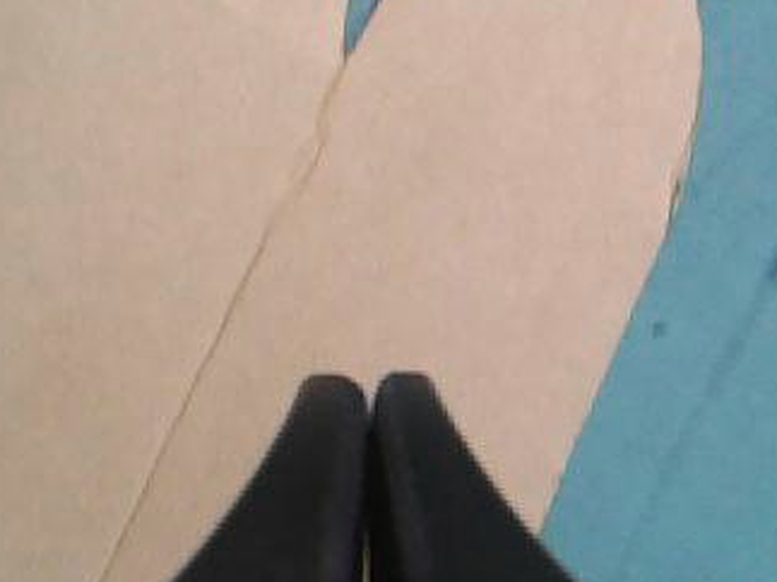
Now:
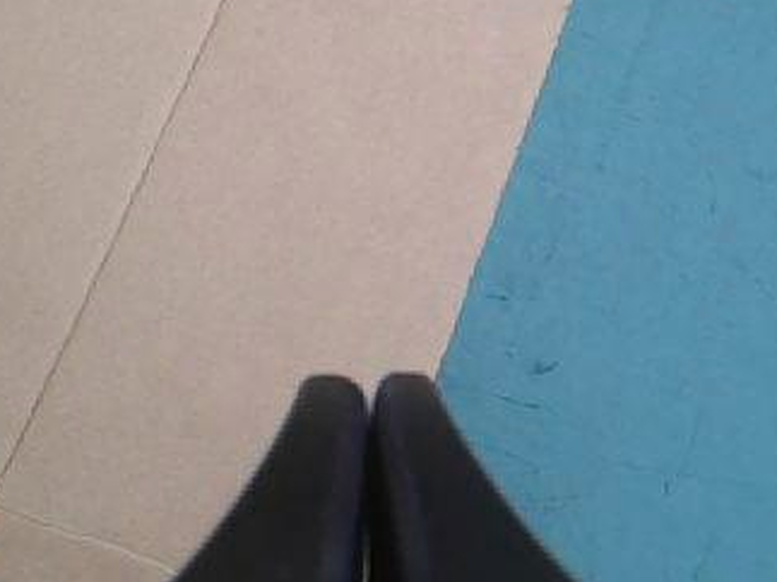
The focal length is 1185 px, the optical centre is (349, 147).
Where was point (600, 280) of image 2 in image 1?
out of view
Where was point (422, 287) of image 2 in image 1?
out of view
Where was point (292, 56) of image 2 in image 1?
hidden
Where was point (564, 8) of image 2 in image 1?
[555, 482]
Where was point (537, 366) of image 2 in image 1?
out of view
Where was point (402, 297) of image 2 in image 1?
out of view
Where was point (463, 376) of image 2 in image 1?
out of view
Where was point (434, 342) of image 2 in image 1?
out of view
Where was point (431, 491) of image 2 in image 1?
on the gripper
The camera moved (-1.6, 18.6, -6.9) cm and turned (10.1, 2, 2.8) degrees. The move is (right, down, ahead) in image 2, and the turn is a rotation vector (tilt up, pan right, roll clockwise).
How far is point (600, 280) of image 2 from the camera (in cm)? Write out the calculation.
In image 1: out of view, so can't triangulate
Depth by eye ≈ 34.8 cm
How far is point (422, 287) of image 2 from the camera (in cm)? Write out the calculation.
In image 1: out of view, so can't triangulate
Depth by eye ≈ 34.0 cm
